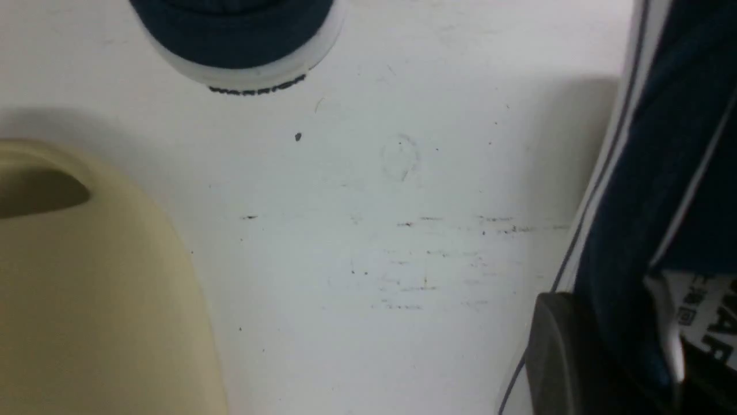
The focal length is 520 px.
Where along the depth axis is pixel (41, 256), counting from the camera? 213 mm
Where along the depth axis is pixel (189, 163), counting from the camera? 253 mm
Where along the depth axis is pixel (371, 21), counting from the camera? 260 mm
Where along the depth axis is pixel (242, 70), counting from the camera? 151 mm
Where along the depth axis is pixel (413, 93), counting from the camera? 262 mm
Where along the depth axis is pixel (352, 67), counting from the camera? 260 mm
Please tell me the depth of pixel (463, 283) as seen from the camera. 263 mm
